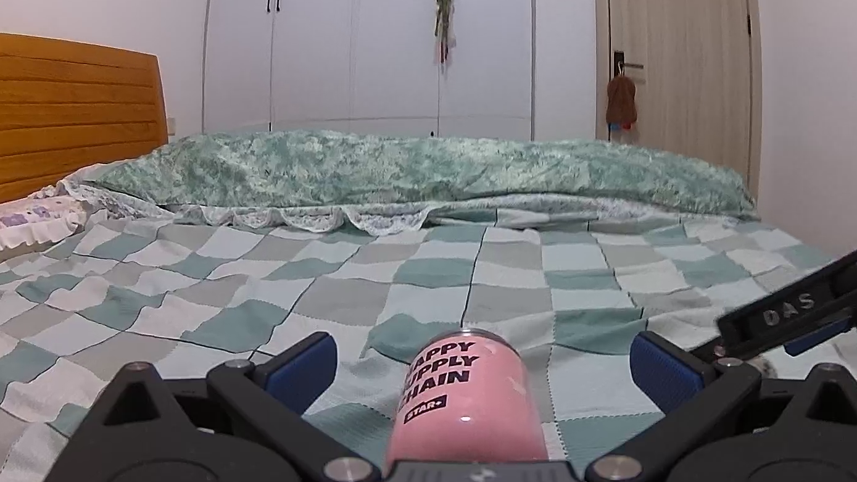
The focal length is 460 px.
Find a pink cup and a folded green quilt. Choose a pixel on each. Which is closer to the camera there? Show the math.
Pink cup: at (464, 403), depth ≈ 20.4 cm
Folded green quilt: at (425, 167), depth ≈ 99.2 cm
Depths: 20.4 < 99.2
Closer to the camera: pink cup
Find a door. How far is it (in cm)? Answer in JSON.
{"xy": [677, 7], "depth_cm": 195.8}
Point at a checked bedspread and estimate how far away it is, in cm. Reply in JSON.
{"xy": [425, 280], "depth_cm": 58.2}
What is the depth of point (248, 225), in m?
0.803
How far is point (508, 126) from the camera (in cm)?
207.8
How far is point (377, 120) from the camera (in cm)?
207.4
